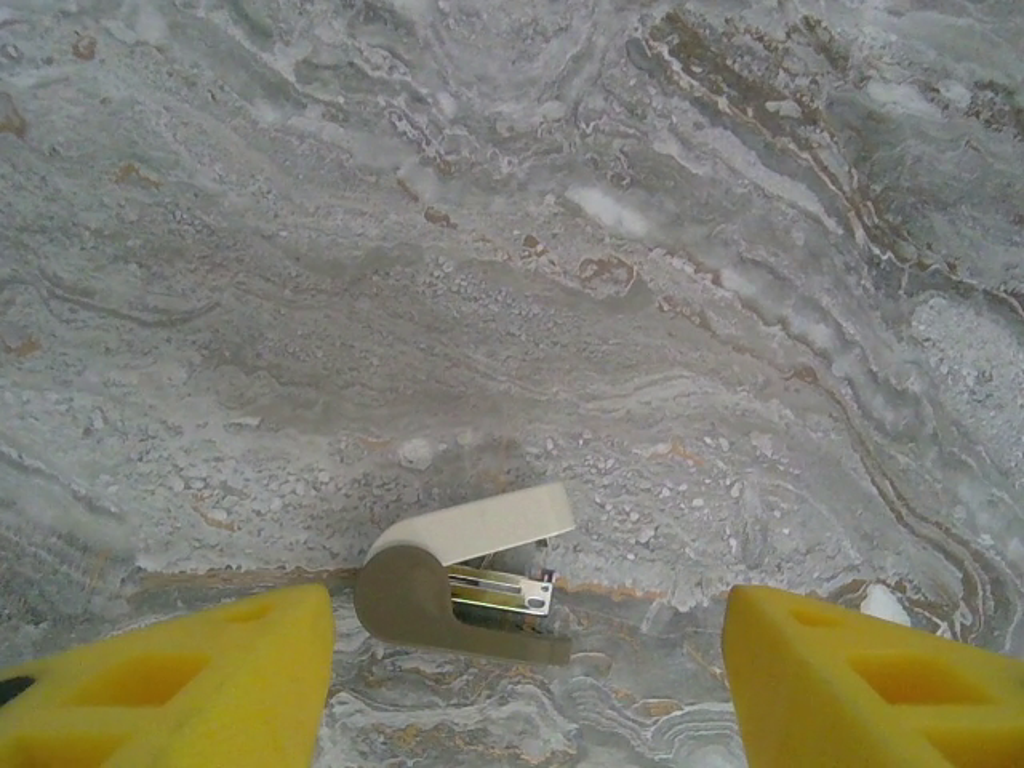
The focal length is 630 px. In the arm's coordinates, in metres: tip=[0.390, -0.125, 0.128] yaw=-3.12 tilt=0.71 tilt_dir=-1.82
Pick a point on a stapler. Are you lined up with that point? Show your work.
Stapler: pixel (413, 583)
Where the gripper would land if lowered vertically: (457, 579)
Offset right in the picture ≈ -0.013 m
Offset up in the picture ≈ -0.001 m
Picture right, in the arm's axes = (cos(yaw), sin(yaw)) = (cos(-3.12), sin(-3.12)) = (-1.000, -0.022)
Picture up, in the arm's axes = (-sin(yaw), cos(yaw)) = (0.022, -1.000)
Move = offset right × picture right + offset up × picture up = -0.013 × (-1.000, -0.022) + (-0.001) × (0.022, -1.000) = (0.013, 0.001) m
Target = tip + move = (0.390, -0.125) + (0.013, 0.001) = (0.403, -0.124) m
Length of the move = √(0.013² + 0.001²) = 0.013 m
Lined up (within 0.02 m)? 0.013 < 0.02, so yes
